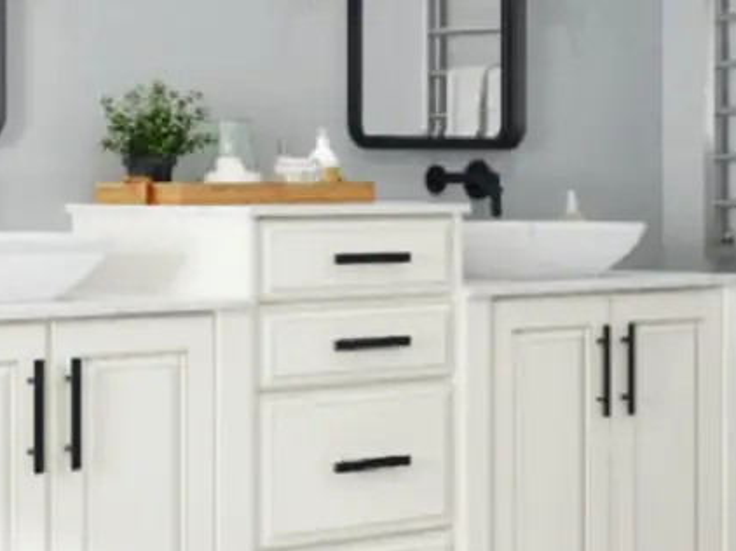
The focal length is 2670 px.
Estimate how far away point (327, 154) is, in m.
5.17
